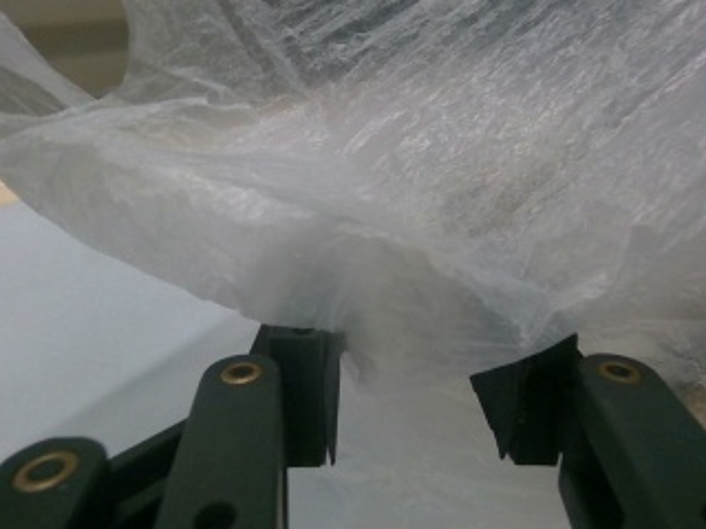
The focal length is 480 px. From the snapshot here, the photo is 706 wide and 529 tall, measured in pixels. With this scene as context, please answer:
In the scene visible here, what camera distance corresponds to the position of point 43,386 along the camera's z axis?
17.8 cm

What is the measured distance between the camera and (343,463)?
0.565 ft

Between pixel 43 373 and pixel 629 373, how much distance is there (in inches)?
7.70

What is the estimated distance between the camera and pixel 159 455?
2.67 inches

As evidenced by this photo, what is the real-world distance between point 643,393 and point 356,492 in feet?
0.393

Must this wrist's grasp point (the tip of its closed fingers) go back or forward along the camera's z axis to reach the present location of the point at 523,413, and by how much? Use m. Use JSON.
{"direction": "back", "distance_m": 0.030}

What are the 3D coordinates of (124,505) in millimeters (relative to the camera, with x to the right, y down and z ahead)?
(-30, 32, 63)

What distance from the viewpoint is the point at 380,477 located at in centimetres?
16.9

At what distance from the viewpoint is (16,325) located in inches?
7.74

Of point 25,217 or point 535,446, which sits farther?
point 25,217

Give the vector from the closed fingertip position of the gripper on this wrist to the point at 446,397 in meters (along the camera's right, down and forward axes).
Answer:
(0.027, 0.047, 0.081)

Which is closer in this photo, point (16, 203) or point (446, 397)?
point (446, 397)

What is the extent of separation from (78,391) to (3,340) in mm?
42

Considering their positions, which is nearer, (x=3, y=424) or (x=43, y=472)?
(x=43, y=472)

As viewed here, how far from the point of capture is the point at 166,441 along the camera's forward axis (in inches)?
2.70

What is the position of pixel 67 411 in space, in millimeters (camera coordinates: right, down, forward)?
(-103, 53, 173)

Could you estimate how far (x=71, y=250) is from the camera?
0.233 metres

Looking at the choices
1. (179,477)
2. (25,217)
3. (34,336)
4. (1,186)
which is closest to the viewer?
(179,477)

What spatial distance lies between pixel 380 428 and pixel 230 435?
131mm

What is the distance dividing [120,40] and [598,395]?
1613 millimetres

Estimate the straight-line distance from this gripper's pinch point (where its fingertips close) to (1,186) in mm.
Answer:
280

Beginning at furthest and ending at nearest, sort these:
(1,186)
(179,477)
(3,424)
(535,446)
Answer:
(1,186) > (3,424) > (535,446) > (179,477)

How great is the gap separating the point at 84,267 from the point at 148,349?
2.42 inches

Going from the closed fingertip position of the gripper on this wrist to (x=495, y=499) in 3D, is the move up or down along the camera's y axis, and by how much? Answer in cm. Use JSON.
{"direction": "down", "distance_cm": 7.3}

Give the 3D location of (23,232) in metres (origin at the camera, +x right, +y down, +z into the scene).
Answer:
(-0.164, -0.016, 0.238)

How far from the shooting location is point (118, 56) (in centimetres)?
138.1

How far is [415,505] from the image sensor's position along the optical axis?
0.526 ft
